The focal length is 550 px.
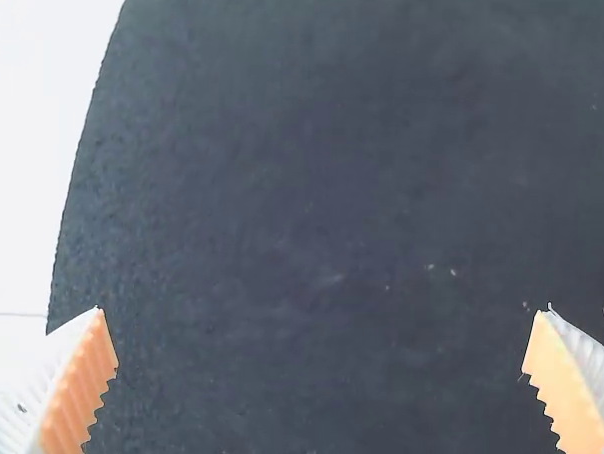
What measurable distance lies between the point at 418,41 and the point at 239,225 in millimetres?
252

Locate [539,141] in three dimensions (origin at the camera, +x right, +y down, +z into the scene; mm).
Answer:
(206, -75, 437)

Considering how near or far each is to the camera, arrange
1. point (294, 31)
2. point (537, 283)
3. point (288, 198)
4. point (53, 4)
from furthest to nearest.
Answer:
point (53, 4)
point (294, 31)
point (288, 198)
point (537, 283)

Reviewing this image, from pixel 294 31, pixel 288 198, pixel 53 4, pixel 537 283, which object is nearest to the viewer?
pixel 537 283

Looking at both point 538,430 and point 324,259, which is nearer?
point 538,430

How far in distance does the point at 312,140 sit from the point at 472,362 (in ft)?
0.703

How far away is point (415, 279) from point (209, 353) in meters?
0.154

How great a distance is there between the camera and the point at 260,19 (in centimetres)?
51.6

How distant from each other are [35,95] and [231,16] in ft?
0.734

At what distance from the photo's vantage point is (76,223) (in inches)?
16.38

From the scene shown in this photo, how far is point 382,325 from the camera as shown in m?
0.369

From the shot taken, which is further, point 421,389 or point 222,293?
point 222,293

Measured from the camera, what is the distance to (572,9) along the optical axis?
0.528 metres

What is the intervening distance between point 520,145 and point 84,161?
0.377 m

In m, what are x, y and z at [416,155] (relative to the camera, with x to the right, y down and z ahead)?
(0.092, -0.057, 0.432)

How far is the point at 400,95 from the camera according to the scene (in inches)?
18.20

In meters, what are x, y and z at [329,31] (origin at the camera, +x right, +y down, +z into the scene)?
(0.026, -0.189, 0.503)

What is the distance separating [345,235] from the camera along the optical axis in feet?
1.319

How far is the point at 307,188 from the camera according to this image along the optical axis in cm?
42.2

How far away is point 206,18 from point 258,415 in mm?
387

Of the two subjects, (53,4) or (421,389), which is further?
(53,4)

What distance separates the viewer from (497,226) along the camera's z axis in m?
0.400

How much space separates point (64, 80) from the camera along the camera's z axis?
50.5 centimetres
